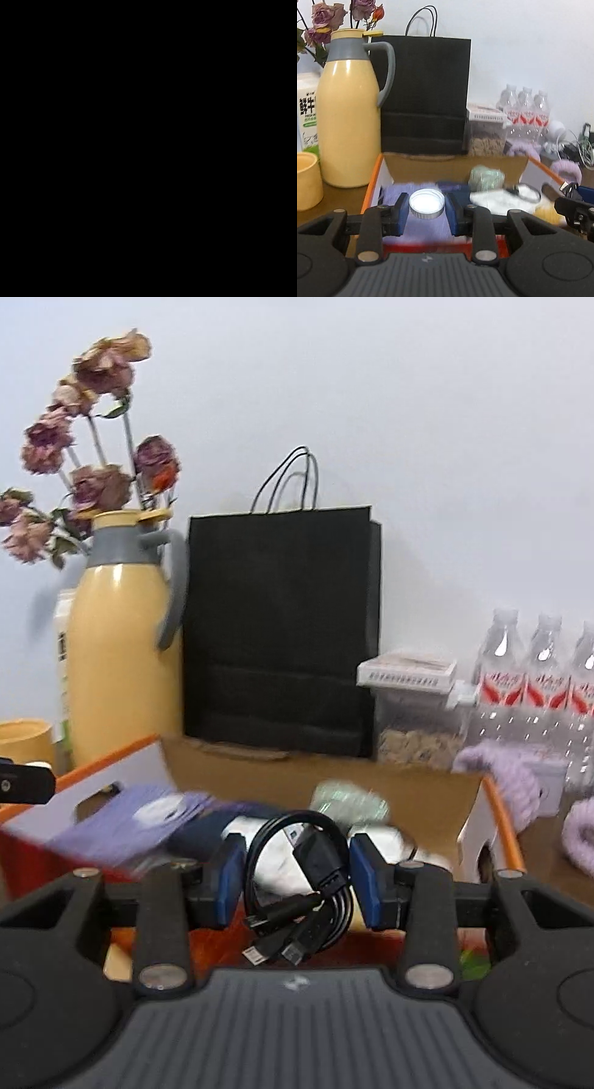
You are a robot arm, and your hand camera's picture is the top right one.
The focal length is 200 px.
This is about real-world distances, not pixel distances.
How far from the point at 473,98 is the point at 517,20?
0.314m

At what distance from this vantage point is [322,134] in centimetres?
33.0

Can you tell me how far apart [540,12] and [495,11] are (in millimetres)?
180

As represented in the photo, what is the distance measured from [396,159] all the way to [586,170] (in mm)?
621

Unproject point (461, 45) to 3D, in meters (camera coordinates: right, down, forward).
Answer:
(0.043, -0.247, 0.438)

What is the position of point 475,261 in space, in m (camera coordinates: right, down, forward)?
(0.011, 0.037, 0.058)

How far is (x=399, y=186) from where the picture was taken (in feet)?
1.023

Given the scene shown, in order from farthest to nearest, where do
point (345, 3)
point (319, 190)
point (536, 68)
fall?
point (536, 68)
point (345, 3)
point (319, 190)

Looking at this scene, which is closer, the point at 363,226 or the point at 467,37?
the point at 363,226

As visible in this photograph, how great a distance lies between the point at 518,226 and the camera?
0.261 feet

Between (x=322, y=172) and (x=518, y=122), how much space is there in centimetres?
55.6

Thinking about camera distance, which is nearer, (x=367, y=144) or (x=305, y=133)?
(x=367, y=144)

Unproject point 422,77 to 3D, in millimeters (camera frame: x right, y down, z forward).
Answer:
(-55, -174, 468)

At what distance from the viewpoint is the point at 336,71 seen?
0.303m

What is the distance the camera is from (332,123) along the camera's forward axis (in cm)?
32.0

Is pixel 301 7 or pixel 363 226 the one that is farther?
pixel 301 7

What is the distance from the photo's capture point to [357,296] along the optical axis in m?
0.038

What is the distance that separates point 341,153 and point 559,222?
0.378 m

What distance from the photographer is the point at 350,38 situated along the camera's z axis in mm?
298

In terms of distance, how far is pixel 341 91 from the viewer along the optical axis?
30.9cm

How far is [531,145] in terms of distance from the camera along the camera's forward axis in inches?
21.50

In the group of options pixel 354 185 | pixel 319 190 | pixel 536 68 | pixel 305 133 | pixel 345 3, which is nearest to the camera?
pixel 319 190

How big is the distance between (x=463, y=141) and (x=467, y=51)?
239 mm
